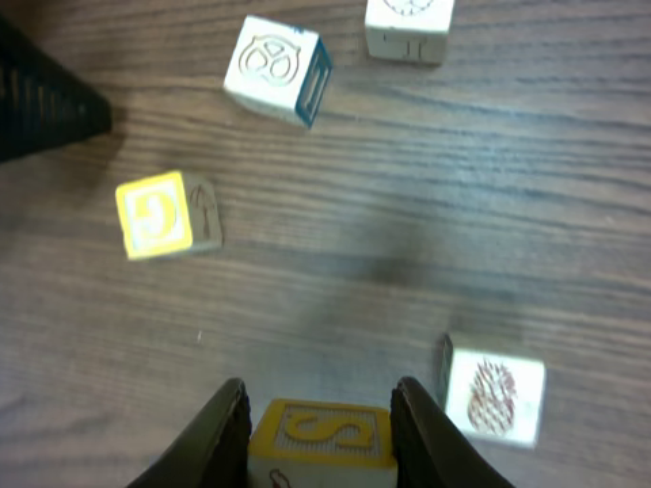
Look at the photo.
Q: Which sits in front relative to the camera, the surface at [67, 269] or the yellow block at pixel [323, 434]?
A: the yellow block at pixel [323, 434]
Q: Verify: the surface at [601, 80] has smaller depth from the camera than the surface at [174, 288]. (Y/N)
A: Y
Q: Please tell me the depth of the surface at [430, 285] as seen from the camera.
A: 183 mm
